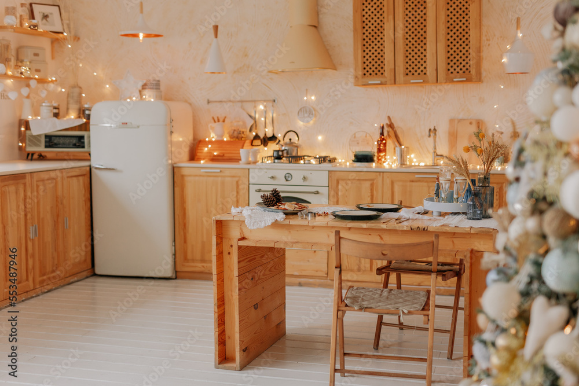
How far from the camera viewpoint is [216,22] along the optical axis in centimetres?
517

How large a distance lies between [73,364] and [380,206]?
180 centimetres

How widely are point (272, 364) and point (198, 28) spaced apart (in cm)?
331

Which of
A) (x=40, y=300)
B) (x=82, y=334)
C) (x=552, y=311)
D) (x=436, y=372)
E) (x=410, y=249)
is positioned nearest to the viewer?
(x=552, y=311)

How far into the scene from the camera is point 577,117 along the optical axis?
101 centimetres

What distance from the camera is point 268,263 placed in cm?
324

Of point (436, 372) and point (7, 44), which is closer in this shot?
point (436, 372)

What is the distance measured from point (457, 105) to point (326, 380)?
2776 mm

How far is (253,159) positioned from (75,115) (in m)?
1.76

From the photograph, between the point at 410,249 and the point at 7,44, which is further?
the point at 7,44

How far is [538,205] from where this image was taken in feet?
3.66

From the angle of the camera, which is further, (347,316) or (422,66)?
(422,66)

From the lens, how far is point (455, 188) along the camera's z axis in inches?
112

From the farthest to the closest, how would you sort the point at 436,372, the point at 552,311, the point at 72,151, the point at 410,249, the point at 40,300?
1. the point at 72,151
2. the point at 40,300
3. the point at 436,372
4. the point at 410,249
5. the point at 552,311

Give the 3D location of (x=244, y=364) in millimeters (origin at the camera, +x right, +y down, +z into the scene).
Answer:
(-231, 881, 2979)

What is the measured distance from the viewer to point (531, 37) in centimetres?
450

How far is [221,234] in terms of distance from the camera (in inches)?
116

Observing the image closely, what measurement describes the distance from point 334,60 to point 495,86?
133cm

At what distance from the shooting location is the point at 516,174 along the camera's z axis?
117 cm

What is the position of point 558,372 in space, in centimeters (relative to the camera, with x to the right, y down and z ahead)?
(47, 32, 102)

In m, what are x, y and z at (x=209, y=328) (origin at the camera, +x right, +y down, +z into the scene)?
(-0.49, 0.84, 3.57)

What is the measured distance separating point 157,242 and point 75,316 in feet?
3.56

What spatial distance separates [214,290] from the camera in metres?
2.95
